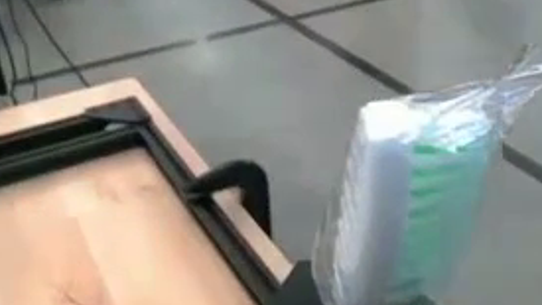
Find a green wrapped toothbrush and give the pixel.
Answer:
(426, 209)

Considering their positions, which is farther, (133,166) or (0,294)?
(133,166)

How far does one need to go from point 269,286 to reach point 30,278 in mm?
201

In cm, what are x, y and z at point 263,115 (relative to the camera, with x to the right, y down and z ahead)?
(-3.0, -14.2, 248.0)

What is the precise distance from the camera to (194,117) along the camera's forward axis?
8.186ft

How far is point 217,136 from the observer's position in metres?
2.367

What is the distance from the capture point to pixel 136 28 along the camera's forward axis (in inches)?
130.32

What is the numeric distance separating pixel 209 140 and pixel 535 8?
1.964 metres

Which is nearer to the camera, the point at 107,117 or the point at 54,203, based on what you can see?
the point at 54,203

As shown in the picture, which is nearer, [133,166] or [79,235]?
[79,235]

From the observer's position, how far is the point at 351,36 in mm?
3107

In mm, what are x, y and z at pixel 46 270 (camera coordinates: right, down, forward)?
(-187, 99, 534)

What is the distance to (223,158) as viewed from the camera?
7.314 feet

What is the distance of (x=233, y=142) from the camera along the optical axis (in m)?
2.318

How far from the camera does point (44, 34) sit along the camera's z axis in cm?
331.2

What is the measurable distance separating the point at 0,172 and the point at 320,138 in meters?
1.728

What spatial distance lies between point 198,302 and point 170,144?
0.217 meters

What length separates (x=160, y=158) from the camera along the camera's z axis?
0.651 metres
